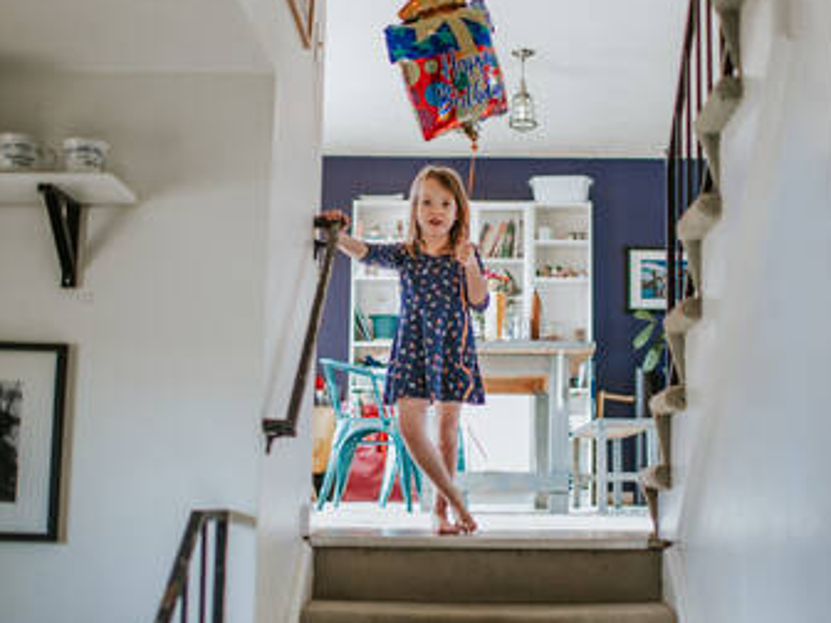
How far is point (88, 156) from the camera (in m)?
2.324
